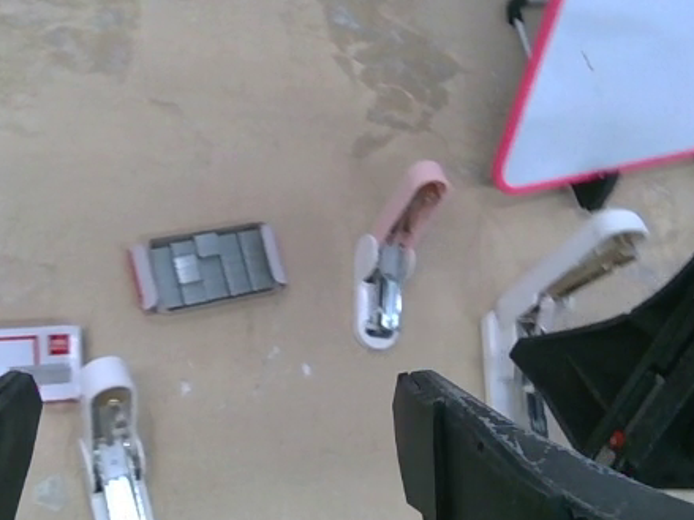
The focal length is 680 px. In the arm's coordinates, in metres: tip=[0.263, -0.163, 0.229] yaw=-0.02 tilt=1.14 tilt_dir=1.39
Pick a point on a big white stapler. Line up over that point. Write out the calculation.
Big white stapler: pixel (560, 282)
Going straight down, the gripper lands at: (114, 428)
Error right in the image: about 0.238 m
Error up in the image: about 0.084 m
Image right, in the arm's axes = (cos(yaw), sin(yaw)) = (cos(-0.02), sin(-0.02)) = (1.000, -0.020)
Image up, in the arm's axes = (-sin(yaw), cos(yaw)) = (0.020, 1.000)
Move = error right * image right + error up * image up = 0.238 * (1.000, -0.020) + 0.084 * (0.020, 1.000) = (0.240, 0.079) m
Goal = tip + move = (0.263, -0.163) + (0.240, 0.079) = (0.503, -0.084) m
Length of the move = sqrt(0.240^2 + 0.079^2) = 0.253 m
Lined up before the move (within 0.02 m)? 0.253 >= 0.02, so no
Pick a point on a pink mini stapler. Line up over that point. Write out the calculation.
Pink mini stapler: pixel (389, 258)
Going straight down, the gripper lands at: (114, 428)
Error right in the image: about 0.156 m
Error up in the image: about 0.102 m
Image right, in the arm's axes = (cos(yaw), sin(yaw)) = (cos(-0.02), sin(-0.02)) = (1.000, -0.020)
Image up, in the arm's axes = (-sin(yaw), cos(yaw)) = (0.020, 1.000)
Move = error right * image right + error up * image up = 0.156 * (1.000, -0.020) + 0.102 * (0.020, 1.000) = (0.158, 0.099) m
Goal = tip + move = (0.263, -0.163) + (0.158, 0.099) = (0.421, -0.064) m
Length of the move = sqrt(0.158^2 + 0.099^2) = 0.186 m
Lined up before the move (within 0.02 m)? 0.186 >= 0.02, so no
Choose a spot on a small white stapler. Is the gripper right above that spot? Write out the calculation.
Small white stapler: pixel (114, 479)
Going straight down, the gripper lands at: (114, 428)
Error right in the image: about 0.004 m
Error up in the image: about -0.022 m
Image right, in the arm's axes = (cos(yaw), sin(yaw)) = (cos(-0.02), sin(-0.02)) = (1.000, -0.020)
Image up, in the arm's axes = (-sin(yaw), cos(yaw)) = (0.020, 1.000)
Move = error right * image right + error up * image up = 0.004 * (1.000, -0.020) + (-0.022) * (0.020, 1.000) = (0.004, -0.022) m
Goal = tip + move = (0.263, -0.163) + (0.004, -0.022) = (0.267, -0.185) m
Length of the move = sqrt(0.004^2 + (-0.022)^2) = 0.022 m
Lined up (within 0.02 m)? 0.022 >= 0.02, so no
